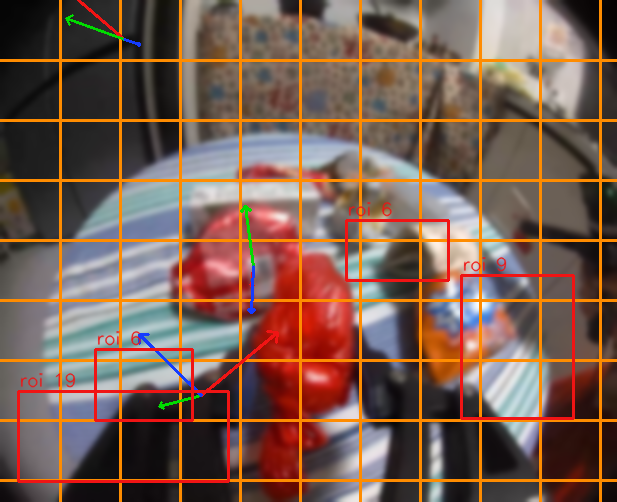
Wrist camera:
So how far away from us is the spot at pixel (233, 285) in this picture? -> 16.6 centimetres
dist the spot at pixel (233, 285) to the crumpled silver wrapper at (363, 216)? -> 14.5 centimetres
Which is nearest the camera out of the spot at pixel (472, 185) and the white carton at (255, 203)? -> the white carton at (255, 203)
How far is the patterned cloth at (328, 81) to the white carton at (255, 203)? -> 77.6 centimetres
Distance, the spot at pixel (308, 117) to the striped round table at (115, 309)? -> 87.4 centimetres
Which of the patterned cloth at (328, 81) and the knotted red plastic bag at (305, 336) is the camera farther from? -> the patterned cloth
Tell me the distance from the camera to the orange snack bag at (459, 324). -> 14.7 centimetres
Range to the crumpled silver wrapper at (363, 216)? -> 23.4 centimetres
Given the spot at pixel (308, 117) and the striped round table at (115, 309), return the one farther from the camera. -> the spot at pixel (308, 117)
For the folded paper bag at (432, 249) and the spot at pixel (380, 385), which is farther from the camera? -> the folded paper bag at (432, 249)
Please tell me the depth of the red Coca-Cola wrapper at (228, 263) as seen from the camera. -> 16.7 centimetres
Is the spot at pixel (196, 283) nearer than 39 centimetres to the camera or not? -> yes
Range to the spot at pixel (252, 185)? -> 21.7 centimetres
